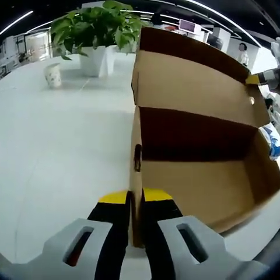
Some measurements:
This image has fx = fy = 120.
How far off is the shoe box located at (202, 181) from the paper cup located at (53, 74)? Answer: about 504 mm
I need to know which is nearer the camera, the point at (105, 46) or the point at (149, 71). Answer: the point at (149, 71)
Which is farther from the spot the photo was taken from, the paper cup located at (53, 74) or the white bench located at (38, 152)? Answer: the paper cup
